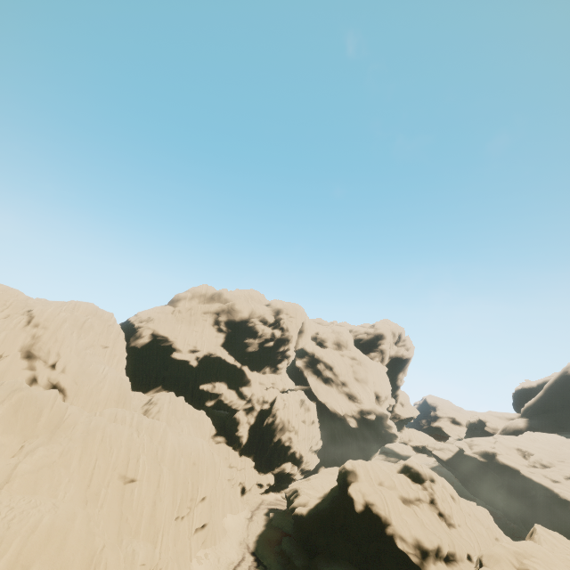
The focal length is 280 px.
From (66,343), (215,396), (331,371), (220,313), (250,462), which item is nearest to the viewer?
(66,343)

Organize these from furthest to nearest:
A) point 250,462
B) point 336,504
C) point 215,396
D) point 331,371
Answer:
point 331,371, point 215,396, point 250,462, point 336,504

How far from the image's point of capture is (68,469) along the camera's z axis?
19.6m

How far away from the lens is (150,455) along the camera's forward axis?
91.1ft

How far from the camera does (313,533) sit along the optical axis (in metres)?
32.1

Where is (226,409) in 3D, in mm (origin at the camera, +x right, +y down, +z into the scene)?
(-11040, 23513, 53938)

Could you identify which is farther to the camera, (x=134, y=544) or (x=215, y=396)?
(x=215, y=396)

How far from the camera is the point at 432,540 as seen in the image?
26.8 m

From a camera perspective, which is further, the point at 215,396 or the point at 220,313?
the point at 220,313

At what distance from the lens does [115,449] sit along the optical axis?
2491cm

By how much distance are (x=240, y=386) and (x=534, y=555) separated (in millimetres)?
47825

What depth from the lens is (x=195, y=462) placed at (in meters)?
34.7

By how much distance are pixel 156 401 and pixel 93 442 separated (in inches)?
843

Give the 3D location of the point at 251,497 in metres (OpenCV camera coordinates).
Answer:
(-5.45, 34.66, 46.50)

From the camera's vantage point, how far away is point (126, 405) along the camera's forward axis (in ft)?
123

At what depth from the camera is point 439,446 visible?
66.1 metres

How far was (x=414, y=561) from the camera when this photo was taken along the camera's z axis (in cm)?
2584

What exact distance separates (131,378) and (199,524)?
104ft

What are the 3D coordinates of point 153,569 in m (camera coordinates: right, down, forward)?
(-9.29, 20.12, 20.16)

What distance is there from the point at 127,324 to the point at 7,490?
161 feet

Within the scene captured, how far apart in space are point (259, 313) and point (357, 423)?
114 ft

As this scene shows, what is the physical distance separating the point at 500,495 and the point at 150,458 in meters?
62.2
